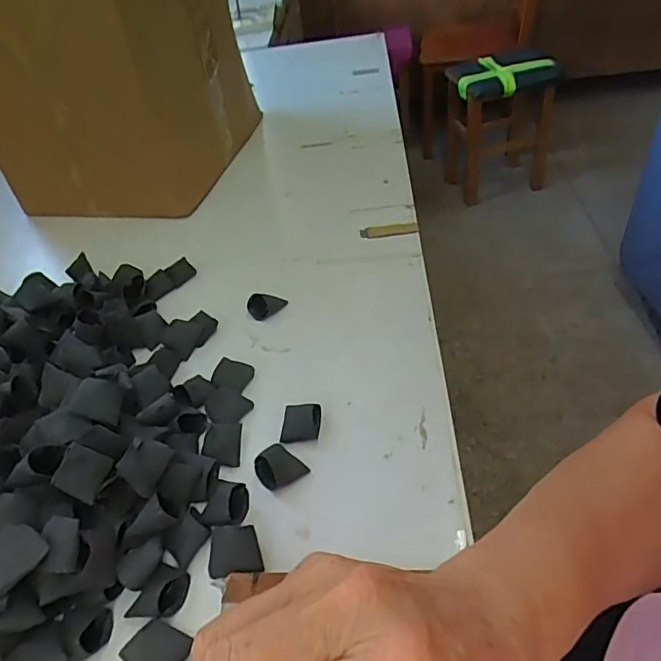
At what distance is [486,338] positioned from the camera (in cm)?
157.2

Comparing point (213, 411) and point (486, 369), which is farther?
point (486, 369)

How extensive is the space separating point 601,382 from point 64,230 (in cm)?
130.6

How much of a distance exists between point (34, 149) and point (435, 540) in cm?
75.6

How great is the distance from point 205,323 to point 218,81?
43.0 centimetres

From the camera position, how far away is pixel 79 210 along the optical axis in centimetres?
85.1

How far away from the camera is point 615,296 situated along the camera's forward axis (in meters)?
1.635

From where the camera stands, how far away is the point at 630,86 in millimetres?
2005

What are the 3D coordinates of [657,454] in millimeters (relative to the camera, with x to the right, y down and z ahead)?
(170, 65, 287)

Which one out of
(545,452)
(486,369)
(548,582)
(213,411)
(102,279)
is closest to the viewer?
(548,582)

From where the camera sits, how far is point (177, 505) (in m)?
0.447

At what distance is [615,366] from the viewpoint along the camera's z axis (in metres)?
1.461

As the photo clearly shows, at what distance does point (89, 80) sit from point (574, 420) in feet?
4.144

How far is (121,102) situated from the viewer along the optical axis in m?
0.705

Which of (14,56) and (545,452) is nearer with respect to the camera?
(14,56)

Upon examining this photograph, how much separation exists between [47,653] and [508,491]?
107.0 centimetres

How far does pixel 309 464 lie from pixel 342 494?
0.040 metres

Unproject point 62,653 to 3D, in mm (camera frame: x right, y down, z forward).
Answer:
(-180, 216, 370)

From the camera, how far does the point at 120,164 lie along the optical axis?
2.569 feet

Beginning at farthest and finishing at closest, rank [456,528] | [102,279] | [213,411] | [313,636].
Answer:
[102,279]
[213,411]
[456,528]
[313,636]

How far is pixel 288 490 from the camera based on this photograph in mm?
470

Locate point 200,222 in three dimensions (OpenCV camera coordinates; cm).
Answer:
(-18.7, -15.6, 79.4)

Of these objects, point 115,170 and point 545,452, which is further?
point 545,452
